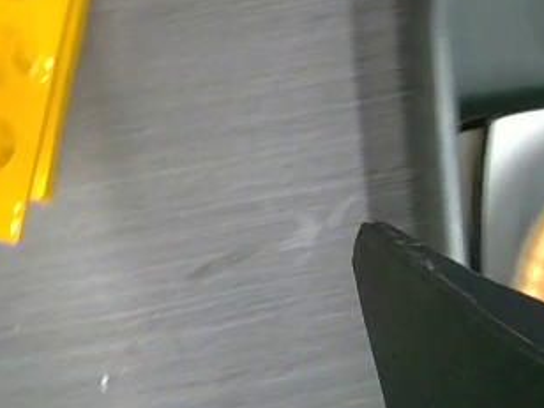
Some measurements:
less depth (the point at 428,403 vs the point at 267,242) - the point at 428,403
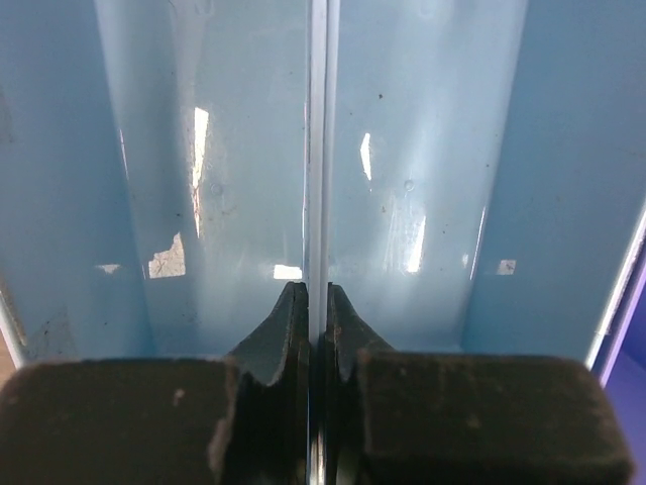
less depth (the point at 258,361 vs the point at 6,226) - the point at 258,361
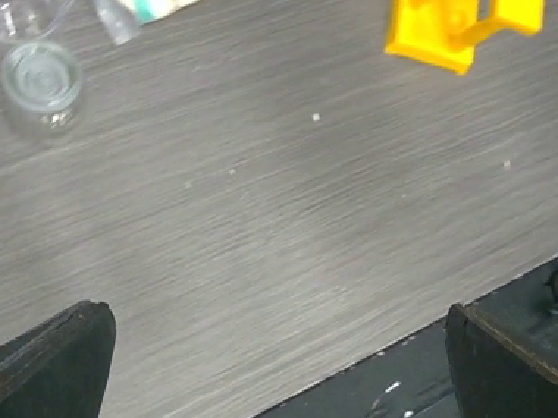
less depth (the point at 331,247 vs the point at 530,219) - the point at 331,247
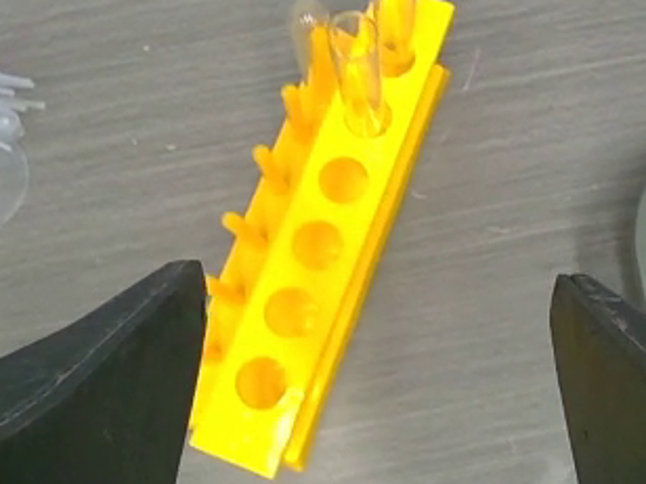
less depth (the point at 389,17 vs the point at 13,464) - the point at 13,464
